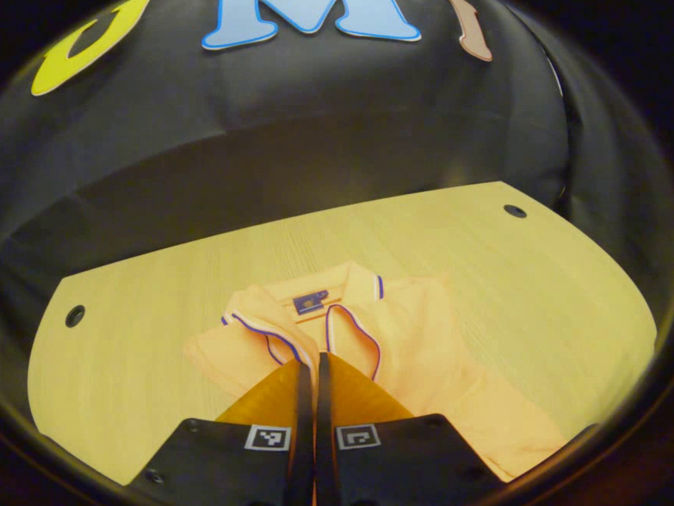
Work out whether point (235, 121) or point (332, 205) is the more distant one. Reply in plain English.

Between point (332, 205) and point (235, 121), the one that lies farther from the camera is point (332, 205).

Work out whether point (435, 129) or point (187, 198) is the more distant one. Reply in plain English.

Between point (187, 198) and point (435, 129), the one that lies farther from the camera is point (435, 129).

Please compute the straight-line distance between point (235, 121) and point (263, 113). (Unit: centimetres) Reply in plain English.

The Euclidean distance from point (235, 121) to point (263, 113) measures 4.8 cm.

